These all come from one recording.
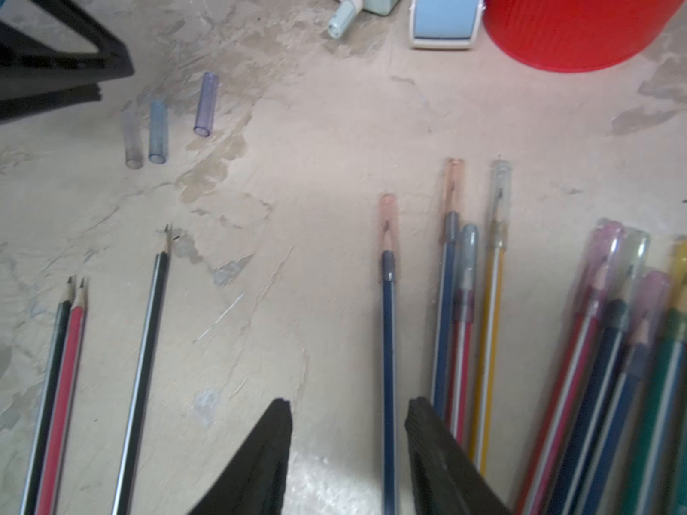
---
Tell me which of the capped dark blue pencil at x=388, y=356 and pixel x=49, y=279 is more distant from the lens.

Pixel x=49, y=279

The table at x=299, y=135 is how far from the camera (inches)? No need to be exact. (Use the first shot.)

Roughly 8 inches

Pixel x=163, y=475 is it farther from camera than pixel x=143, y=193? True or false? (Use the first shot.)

False

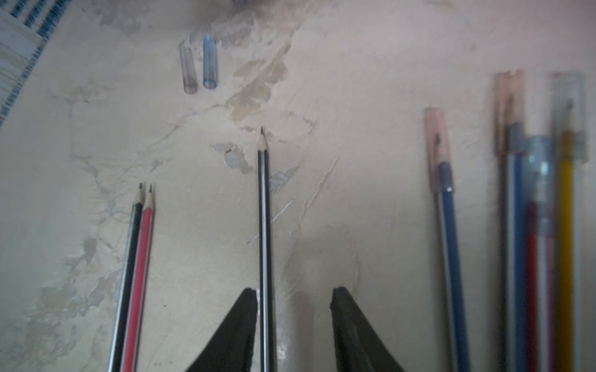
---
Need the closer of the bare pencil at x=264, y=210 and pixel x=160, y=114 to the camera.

The bare pencil at x=264, y=210

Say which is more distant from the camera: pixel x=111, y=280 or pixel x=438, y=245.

Pixel x=111, y=280

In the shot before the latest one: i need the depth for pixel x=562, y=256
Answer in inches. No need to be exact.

Roughly 6 inches

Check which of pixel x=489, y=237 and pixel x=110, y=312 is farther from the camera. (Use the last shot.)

Pixel x=110, y=312

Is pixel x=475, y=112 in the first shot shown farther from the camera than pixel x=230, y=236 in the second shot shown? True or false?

True

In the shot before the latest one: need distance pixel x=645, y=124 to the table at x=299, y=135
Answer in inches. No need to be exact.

Roughly 8 inches

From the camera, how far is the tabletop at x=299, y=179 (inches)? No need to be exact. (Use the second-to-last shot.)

Roughly 7 inches

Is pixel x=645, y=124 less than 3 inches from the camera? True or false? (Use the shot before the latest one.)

False

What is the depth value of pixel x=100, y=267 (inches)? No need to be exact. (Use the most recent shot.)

Roughly 7 inches

